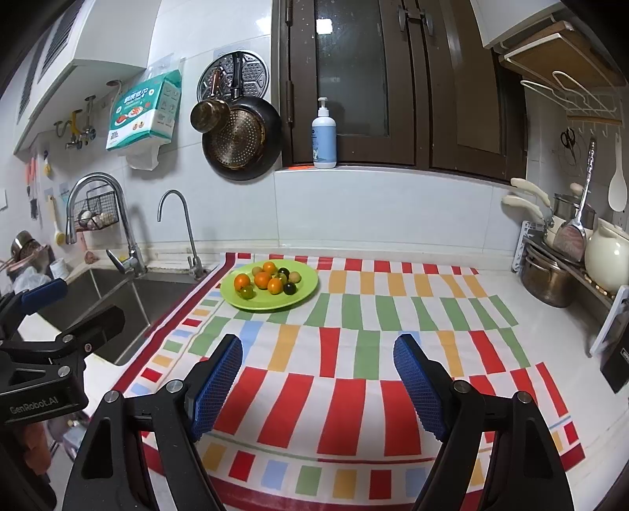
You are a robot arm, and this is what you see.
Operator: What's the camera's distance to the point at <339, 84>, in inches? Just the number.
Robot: 20.3
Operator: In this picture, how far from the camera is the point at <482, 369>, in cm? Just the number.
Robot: 29.4
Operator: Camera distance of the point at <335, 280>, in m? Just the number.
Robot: 0.564
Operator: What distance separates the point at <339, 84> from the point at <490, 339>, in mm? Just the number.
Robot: 703
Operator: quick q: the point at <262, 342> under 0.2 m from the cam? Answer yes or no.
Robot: no
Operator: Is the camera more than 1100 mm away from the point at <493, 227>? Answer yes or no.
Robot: no
